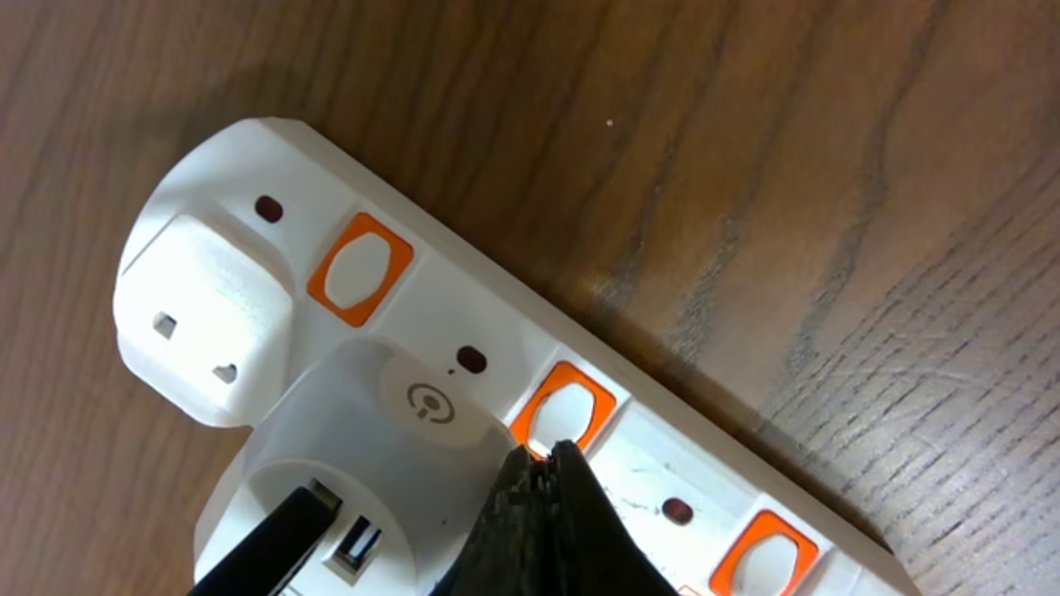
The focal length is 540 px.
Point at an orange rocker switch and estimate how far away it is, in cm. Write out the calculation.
Position in the image: (568, 411)
Edge pixels: (533, 394), (592, 439)
Span in pixels = sqrt((592 - 533)^2 + (439 - 394)^2) = 74 px
Physical span: about 1.6 cm
Distance from the camera = focal length * physical span / span in pixels = 540 * 1.6 / 74 = 11.7 cm
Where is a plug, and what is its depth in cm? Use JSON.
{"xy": [204, 305], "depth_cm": 12.1}
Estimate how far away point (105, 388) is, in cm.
17.8
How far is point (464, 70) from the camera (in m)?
0.12
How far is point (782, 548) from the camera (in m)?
0.12
